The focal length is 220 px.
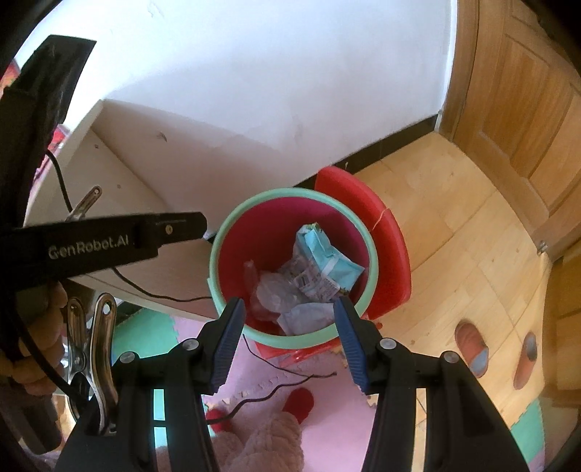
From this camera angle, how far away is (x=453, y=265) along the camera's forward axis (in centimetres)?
70.2

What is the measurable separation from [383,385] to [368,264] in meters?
0.28

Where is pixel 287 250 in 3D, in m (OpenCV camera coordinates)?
(-0.009, 0.014, 0.512)

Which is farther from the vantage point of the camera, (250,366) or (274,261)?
(250,366)

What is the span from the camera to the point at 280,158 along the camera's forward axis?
0.72m

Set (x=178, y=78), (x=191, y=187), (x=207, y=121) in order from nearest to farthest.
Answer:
(x=178, y=78) → (x=207, y=121) → (x=191, y=187)

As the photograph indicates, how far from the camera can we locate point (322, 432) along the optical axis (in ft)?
1.87

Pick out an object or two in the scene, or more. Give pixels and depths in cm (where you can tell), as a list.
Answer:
- thin black cable (275,389)
- pink foam floor mat (320,399): 62.9 cm

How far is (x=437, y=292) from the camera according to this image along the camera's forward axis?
26.82 inches

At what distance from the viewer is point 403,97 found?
0.72 m

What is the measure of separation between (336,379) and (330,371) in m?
0.04

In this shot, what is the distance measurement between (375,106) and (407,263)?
71.7 cm

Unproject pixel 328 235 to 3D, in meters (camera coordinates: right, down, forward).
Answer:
(0.070, -0.017, 0.419)

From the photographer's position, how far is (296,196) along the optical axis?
1.239 ft

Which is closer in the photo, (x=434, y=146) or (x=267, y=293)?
(x=267, y=293)

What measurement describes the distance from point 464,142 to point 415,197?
53.7 cm

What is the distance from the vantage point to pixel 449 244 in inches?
29.00

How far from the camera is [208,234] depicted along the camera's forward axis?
0.83 meters
